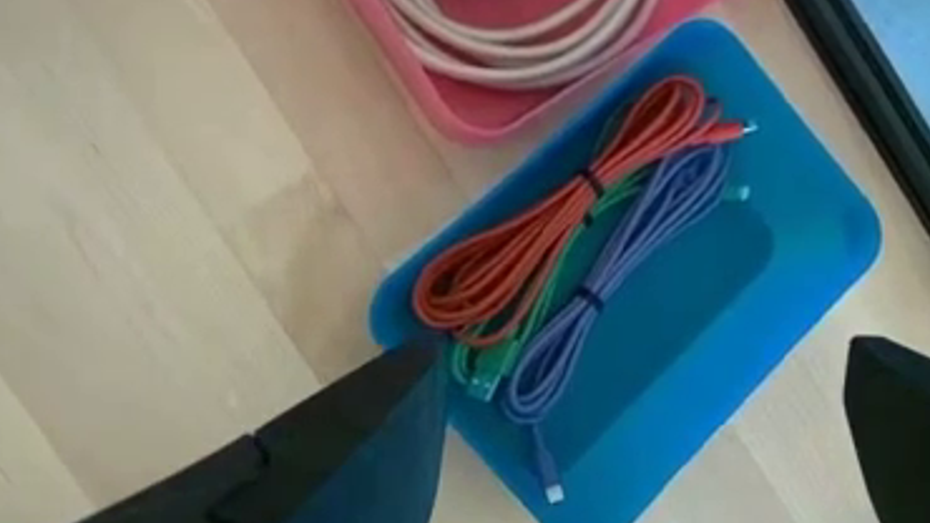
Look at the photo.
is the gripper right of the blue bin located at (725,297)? no
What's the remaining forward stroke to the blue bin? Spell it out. two hundred sixty millimetres
